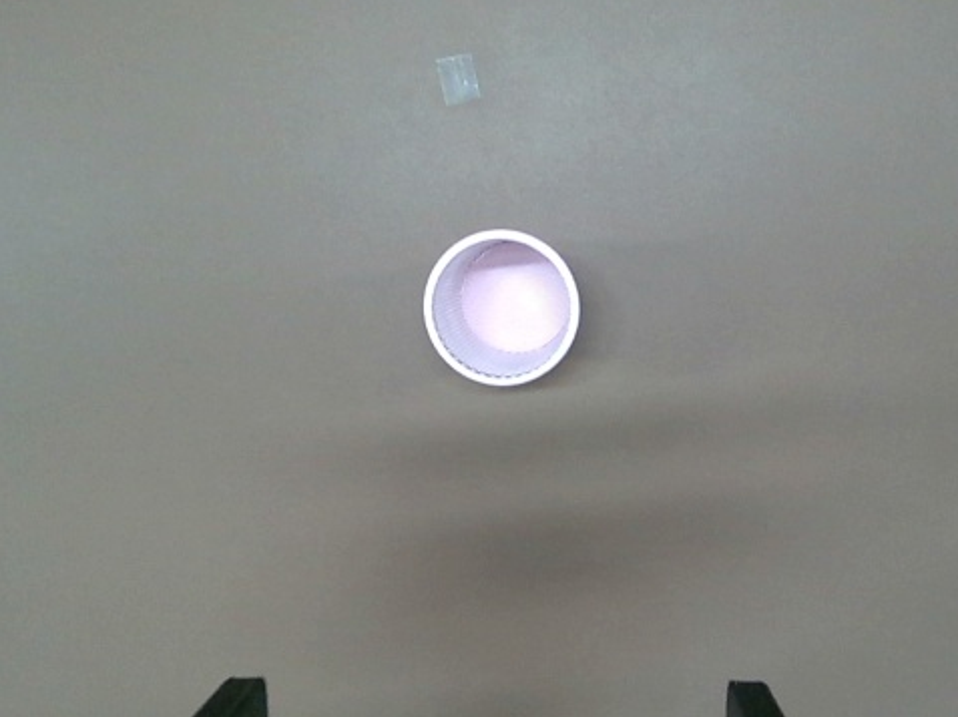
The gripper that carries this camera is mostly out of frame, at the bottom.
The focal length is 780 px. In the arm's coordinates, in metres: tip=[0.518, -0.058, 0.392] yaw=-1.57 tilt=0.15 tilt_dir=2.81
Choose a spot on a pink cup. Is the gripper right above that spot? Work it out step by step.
Pink cup: at (503, 308)
Where the gripper would land: (559, 365)
Offset right in the picture ≈ -0.039 m
Offset up in the picture ≈ 0.041 m
Picture right, in the arm's axes = (cos(yaw), sin(yaw)) = (cos(-1.57), sin(-1.57)) = (0.001, -1.000)
Picture up, in the arm's axes = (-sin(yaw), cos(yaw)) = (1.000, 0.001)
Move = offset right × picture right + offset up × picture up = -0.039 × (0.001, -1.000) + 0.041 × (1.000, 0.001) = (0.041, 0.039) m
Target = tip + move = (0.518, -0.058) + (0.041, 0.039) = (0.559, -0.019) m
Length of the move = √(0.041² + 0.039²) = 0.057 m
Lined up (within 0.02 m)? 0.057 ≥ 0.02, so no
